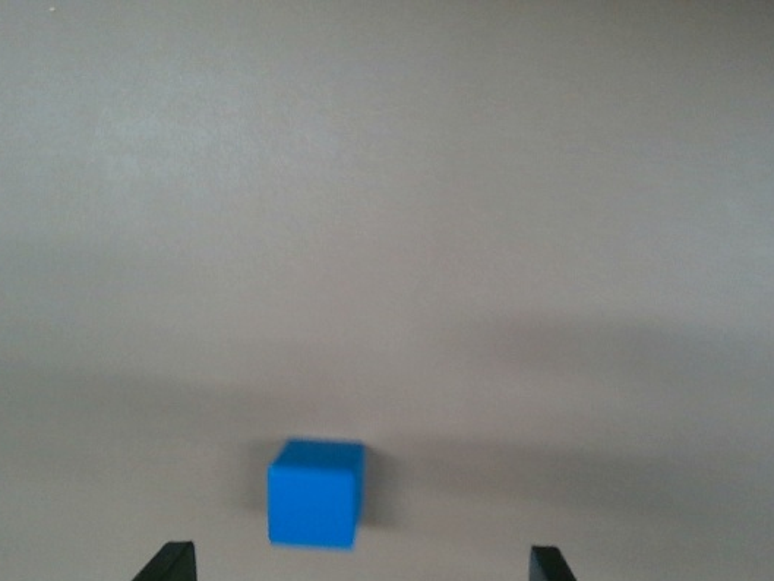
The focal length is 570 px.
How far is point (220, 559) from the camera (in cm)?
39.1
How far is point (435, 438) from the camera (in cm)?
36.6
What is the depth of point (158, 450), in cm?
37.6
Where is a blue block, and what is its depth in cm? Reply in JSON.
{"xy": [316, 476], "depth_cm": 31.6}
